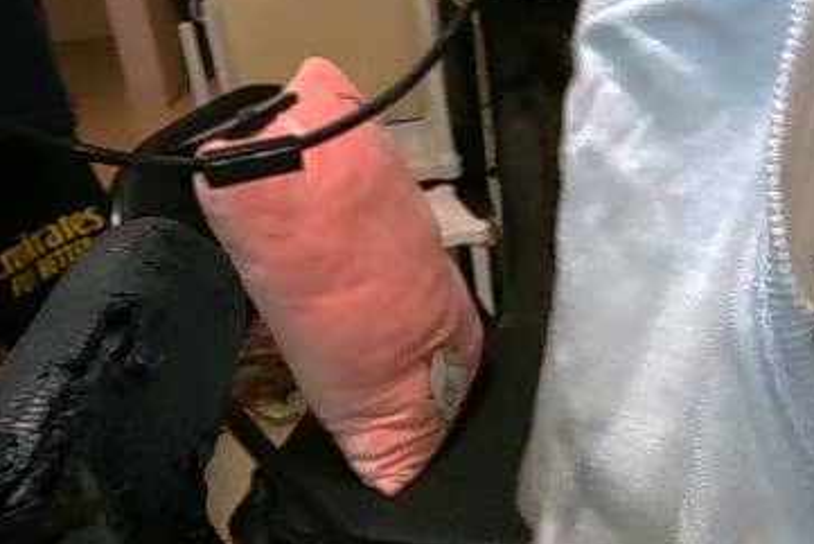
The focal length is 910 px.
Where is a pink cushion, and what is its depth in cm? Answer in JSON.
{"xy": [346, 267], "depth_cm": 81.3}
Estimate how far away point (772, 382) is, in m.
0.102
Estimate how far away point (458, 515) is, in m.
0.808
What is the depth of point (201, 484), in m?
0.083
